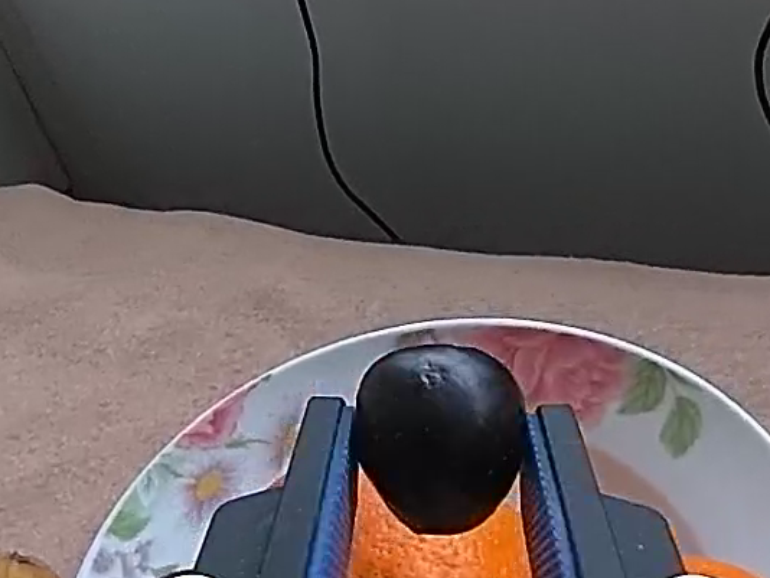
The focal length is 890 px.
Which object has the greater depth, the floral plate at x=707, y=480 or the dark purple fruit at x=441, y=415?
The floral plate.
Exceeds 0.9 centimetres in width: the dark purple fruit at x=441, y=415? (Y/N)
Y.
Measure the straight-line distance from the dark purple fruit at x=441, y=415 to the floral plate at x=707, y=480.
11.4 centimetres.
